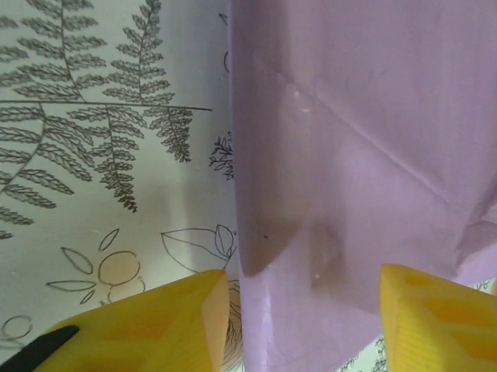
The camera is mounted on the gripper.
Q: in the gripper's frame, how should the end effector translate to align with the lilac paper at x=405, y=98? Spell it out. right by four centimetres; up by three centimetres
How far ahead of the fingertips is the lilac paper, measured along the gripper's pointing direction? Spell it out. seven centimetres
